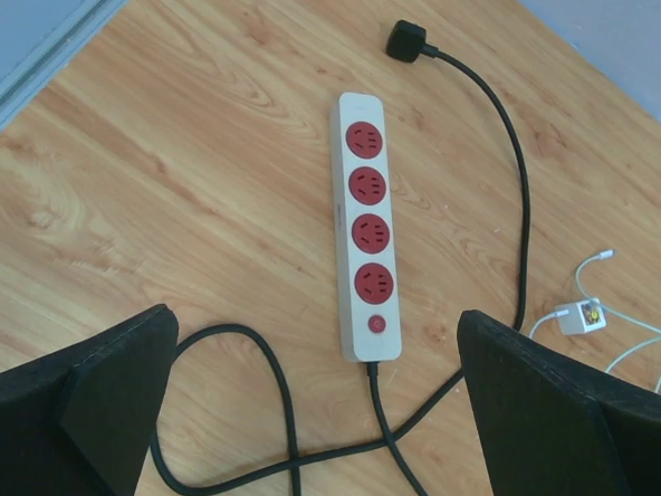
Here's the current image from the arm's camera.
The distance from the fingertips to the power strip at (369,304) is 11 in.
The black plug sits 20 in from the camera.
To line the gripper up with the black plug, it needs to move 3 in to the right.
